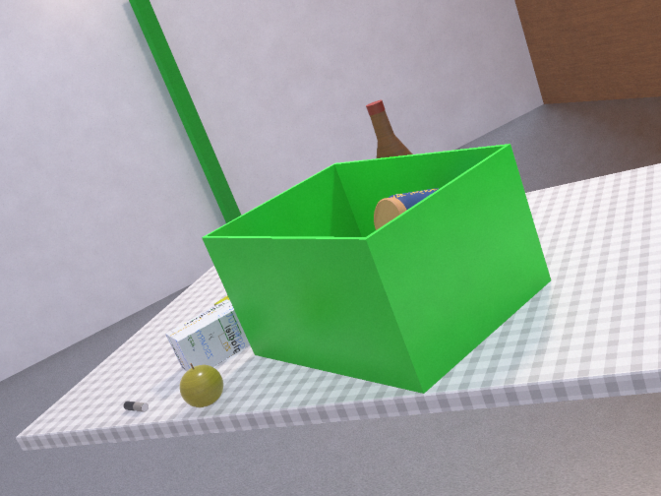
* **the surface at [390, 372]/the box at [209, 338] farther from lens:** the box at [209, 338]
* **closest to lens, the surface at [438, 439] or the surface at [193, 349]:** the surface at [193, 349]
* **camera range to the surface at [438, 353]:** 982 mm
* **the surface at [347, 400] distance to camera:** 1025 mm
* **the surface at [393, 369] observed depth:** 992 mm
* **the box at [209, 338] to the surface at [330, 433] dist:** 1027 mm
